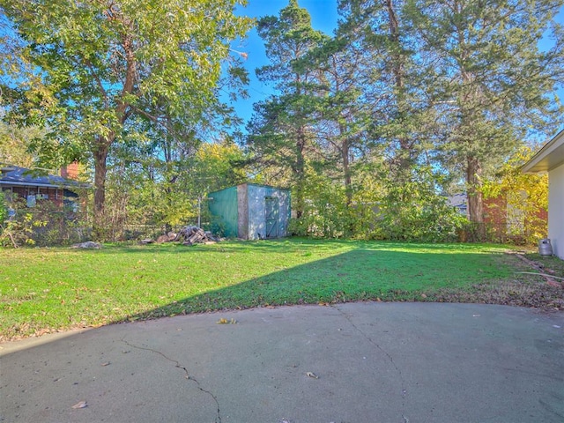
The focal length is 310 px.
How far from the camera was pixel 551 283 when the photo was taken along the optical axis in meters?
5.17

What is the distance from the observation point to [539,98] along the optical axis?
1090cm

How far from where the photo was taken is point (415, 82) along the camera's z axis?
41.5 ft

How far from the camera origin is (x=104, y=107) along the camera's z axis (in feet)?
36.1

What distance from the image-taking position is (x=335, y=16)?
1522 cm

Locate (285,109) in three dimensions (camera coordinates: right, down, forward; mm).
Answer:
(155, -5130, 15656)

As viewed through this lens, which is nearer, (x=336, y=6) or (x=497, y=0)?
(x=497, y=0)

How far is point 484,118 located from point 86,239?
15.7 metres

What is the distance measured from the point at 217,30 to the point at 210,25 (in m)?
1.06

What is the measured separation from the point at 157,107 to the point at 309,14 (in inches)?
409

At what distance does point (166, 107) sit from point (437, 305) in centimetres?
1164

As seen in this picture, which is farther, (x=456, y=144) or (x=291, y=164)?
(x=291, y=164)

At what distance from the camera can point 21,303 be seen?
404cm

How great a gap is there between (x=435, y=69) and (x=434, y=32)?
142 centimetres

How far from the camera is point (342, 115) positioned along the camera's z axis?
47.3 feet

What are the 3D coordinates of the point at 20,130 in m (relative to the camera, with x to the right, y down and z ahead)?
(-9.82, -3.03, 11.68)

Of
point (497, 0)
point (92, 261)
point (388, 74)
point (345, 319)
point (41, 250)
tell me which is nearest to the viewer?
point (345, 319)

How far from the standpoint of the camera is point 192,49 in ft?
37.2

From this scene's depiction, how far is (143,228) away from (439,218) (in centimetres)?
1206

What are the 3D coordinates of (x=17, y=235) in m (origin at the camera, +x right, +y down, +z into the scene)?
(-8.44, 0.77, 9.90)

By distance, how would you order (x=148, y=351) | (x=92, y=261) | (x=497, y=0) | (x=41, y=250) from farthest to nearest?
(x=497, y=0) → (x=41, y=250) → (x=92, y=261) → (x=148, y=351)

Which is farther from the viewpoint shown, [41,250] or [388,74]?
[388,74]

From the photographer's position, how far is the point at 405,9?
1207cm
